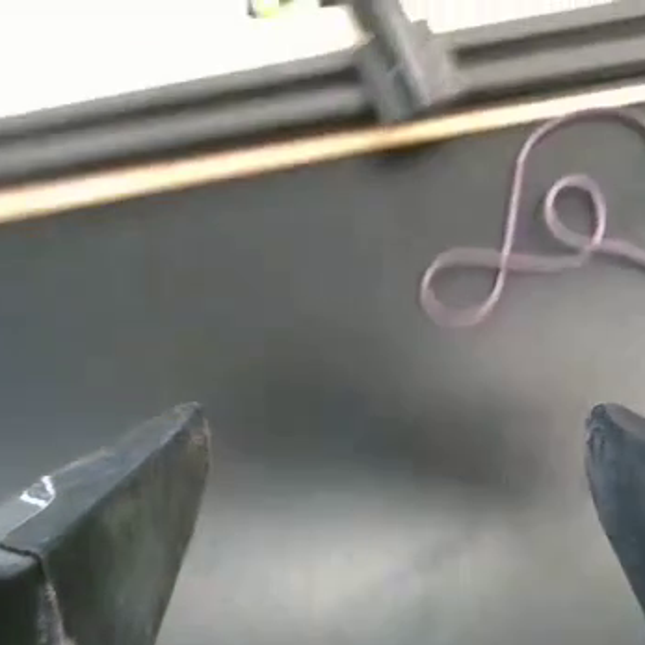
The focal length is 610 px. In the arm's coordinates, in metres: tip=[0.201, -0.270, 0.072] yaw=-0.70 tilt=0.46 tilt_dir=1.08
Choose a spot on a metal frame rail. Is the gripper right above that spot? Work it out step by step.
Metal frame rail: at (279, 114)
Where the gripper would land: (413, 416)
Offset right in the picture ≈ -0.041 m
Offset up in the picture ≈ 0.094 m
Picture right, in the arm's axes = (cos(yaw), sin(yaw)) = (cos(-0.70), sin(-0.70)) = (0.765, -0.644)
Picture up, in the arm's axes = (-sin(yaw), cos(yaw)) = (0.644, 0.765)
Move = offset right × picture right + offset up × picture up = -0.041 × (0.765, -0.644) + 0.094 × (0.644, 0.765) = (0.029, 0.098) m
New position = tip + move = (0.201, -0.270) + (0.029, 0.098) = (0.230, -0.172) m
Length of the move = √(0.029² + 0.098²) = 0.102 m
Lined up (within 0.02 m)? 0.102 ≥ 0.02, so no
